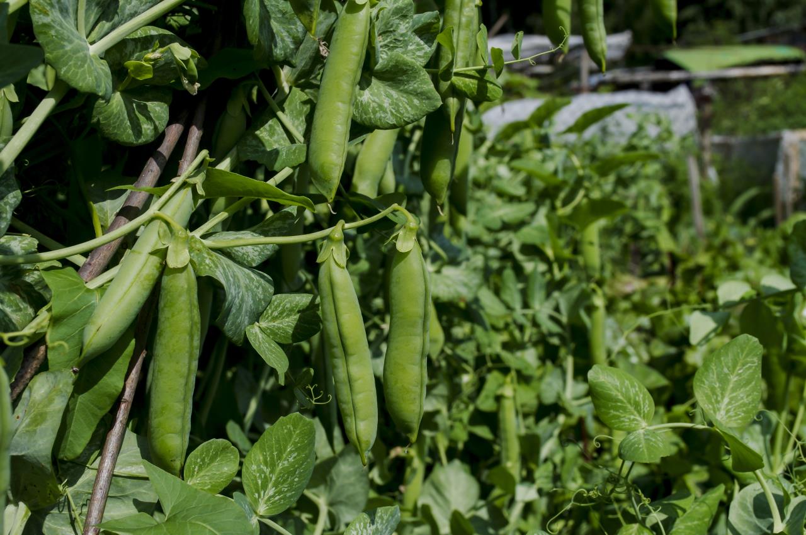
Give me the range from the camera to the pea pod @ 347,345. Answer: 38.7 cm
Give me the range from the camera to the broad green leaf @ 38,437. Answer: 35.9 cm
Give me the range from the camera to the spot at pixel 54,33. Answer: 35.3 cm
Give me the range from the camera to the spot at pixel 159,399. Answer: 36.8 cm
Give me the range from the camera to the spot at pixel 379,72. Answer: 41.3 cm
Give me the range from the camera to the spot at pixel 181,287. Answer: 36.0 cm
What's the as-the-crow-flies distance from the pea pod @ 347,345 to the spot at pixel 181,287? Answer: 6.5 cm
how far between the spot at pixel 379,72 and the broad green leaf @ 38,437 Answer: 18.5 cm
